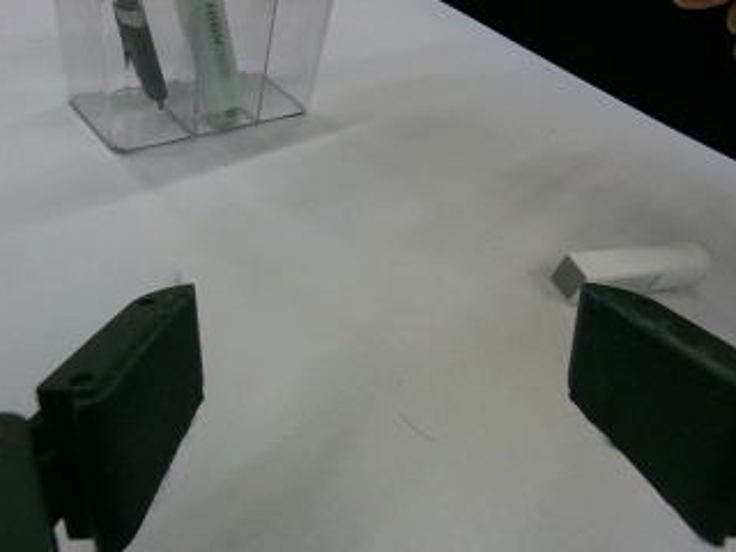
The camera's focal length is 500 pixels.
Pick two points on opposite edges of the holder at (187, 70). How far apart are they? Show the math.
True span ≈ 13.1 cm
Edge pixels: (65, 74), (313, 74)
Span in the image = 313 - 65 = 248 px
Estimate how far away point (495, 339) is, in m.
0.220
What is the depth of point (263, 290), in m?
0.205
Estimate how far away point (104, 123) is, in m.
0.237
